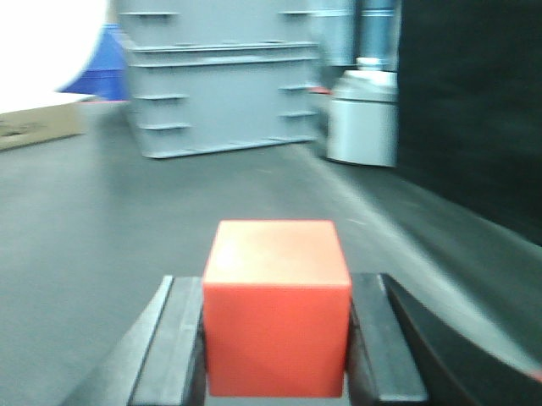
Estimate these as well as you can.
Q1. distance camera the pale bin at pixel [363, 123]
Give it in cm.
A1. 86.5

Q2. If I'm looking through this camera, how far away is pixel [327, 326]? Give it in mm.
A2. 94

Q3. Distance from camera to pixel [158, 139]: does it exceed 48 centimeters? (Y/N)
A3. Y

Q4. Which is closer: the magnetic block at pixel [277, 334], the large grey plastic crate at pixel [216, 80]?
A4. magnetic block

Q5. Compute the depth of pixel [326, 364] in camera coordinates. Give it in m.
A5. 0.098

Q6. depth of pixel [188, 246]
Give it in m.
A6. 0.592

